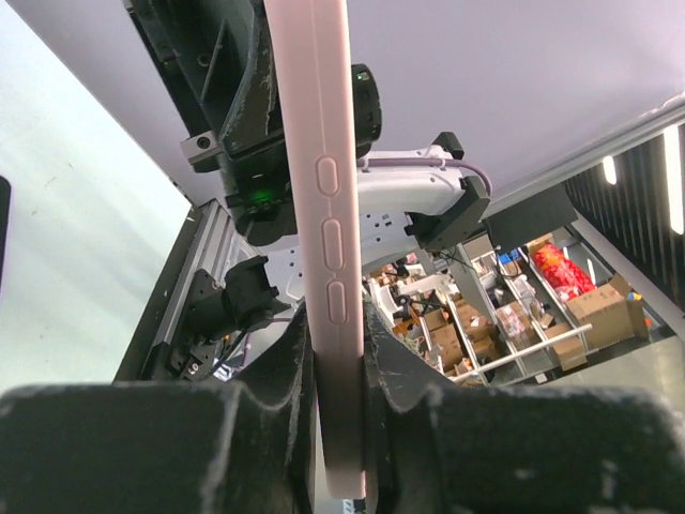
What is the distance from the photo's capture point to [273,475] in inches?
2.28

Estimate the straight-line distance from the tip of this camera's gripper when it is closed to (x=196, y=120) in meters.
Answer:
0.114

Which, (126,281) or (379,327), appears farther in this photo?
(126,281)

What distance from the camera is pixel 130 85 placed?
690mm

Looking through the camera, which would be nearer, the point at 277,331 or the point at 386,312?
the point at 277,331

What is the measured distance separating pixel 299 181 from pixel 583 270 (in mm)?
5225

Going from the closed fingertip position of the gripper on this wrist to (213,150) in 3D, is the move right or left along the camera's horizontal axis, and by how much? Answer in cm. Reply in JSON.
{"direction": "left", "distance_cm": 5.9}

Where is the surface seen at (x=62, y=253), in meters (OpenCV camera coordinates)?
(-0.315, -0.008, 0.459)

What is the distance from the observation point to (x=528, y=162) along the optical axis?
85.6 centimetres

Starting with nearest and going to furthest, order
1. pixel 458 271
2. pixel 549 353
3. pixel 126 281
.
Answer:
pixel 126 281
pixel 458 271
pixel 549 353

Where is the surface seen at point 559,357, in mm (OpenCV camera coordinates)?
(2135, 971, 4164)

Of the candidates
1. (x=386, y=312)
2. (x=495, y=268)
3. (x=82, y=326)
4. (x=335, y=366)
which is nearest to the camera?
(x=335, y=366)

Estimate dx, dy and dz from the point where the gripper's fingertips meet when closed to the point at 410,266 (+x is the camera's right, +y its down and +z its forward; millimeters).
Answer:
(237, 4, 1387)

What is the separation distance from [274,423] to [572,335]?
15.478 ft

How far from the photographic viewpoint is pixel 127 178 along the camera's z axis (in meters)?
0.625

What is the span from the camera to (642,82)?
2.559 feet

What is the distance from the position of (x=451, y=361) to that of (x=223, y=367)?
4007mm

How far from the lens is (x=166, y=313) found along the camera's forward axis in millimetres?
573

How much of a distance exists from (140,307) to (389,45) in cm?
55.9

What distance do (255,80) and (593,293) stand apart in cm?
479.0

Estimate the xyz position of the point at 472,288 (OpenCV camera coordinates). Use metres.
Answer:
(0.357, 0.080, 1.181)

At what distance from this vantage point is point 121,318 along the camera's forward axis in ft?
1.616

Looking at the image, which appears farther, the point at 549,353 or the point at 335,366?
the point at 549,353

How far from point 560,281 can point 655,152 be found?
1476mm

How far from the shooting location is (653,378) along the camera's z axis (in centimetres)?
402.3

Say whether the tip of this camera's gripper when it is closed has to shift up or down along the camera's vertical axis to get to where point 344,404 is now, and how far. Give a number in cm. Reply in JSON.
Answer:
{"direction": "down", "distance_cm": 1.8}

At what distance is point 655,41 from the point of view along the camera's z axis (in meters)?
0.736
